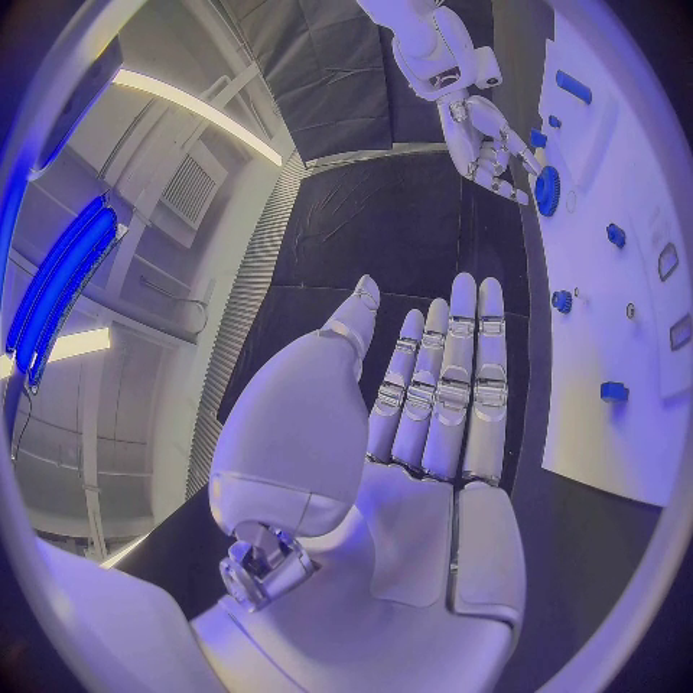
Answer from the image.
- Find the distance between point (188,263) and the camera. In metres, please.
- I'd estimate 1.605 metres.
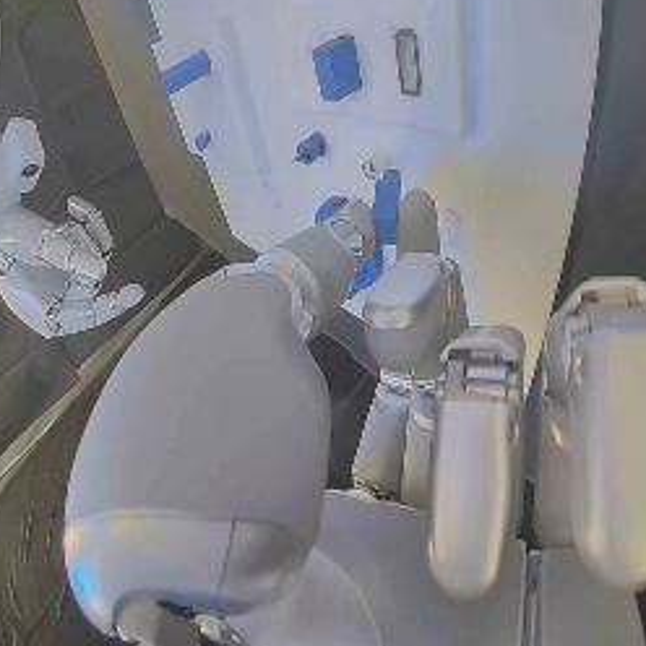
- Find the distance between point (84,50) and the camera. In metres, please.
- I'd estimate 0.815 metres.
